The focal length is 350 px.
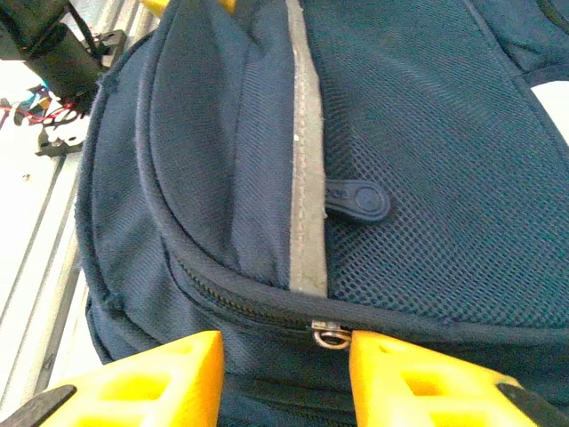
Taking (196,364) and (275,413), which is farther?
(275,413)

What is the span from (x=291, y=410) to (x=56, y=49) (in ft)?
1.315

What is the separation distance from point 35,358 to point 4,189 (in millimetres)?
202

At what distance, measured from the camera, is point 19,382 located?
251mm

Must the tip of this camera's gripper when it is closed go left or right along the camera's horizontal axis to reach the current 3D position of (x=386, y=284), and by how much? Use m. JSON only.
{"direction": "right", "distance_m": 0.026}

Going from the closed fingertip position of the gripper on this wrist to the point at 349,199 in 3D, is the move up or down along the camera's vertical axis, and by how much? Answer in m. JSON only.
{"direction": "up", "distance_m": 0.040}

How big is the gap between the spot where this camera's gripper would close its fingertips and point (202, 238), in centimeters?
3.7

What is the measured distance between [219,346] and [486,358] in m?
0.075

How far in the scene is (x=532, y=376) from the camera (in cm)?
10.3

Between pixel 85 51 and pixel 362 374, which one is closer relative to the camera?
pixel 362 374

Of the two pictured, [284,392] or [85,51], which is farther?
[85,51]

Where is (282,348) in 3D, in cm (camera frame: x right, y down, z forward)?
(-0.1, 3.8, 10.2)

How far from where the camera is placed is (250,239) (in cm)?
9.6

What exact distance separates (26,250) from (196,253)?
31.0cm

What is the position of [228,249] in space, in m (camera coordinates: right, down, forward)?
(-0.015, 0.009, 0.095)

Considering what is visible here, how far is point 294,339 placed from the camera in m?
0.098

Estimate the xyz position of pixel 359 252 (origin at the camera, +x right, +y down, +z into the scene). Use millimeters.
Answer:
(20, 9, 94)

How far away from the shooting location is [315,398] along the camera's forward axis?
0.104 meters

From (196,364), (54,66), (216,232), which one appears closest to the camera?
(196,364)

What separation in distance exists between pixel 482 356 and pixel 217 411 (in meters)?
0.074

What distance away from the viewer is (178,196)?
99 mm

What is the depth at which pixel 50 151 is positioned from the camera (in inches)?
14.54

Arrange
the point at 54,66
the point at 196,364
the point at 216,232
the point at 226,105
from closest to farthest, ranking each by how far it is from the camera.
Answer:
the point at 196,364, the point at 216,232, the point at 226,105, the point at 54,66

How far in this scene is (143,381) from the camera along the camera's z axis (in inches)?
2.79

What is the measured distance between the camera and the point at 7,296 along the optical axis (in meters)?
0.294

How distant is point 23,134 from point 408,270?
0.471 metres

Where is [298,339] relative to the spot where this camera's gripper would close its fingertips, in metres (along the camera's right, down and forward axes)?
(0.003, -0.001, 0.005)
